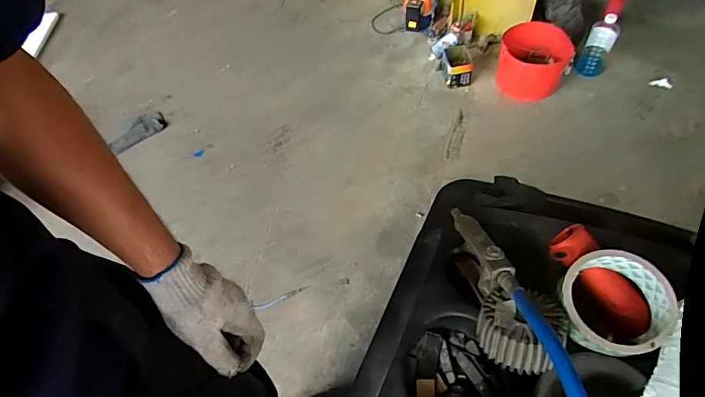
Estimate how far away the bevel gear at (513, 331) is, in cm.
37.7
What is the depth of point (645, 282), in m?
0.359
